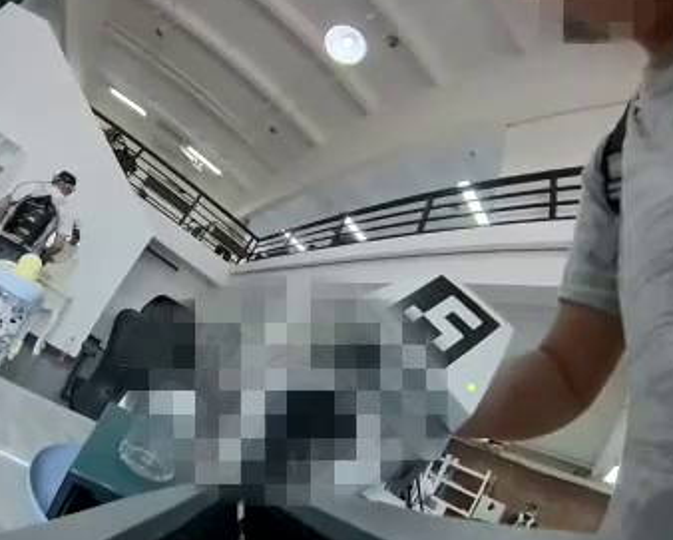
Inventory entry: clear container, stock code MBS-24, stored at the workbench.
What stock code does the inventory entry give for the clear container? MBS-24
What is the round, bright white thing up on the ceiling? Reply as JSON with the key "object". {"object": "ceiling light"}
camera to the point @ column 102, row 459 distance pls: About 0.20 m
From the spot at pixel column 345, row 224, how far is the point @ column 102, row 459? About 4.43 m
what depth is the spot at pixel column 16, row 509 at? About 0.12 m
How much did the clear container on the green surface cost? Can't tell from the photo
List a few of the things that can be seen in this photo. Railing, ceiling lights, people, clear container, black-and-white marker
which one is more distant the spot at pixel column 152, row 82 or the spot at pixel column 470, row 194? The spot at pixel column 152, row 82
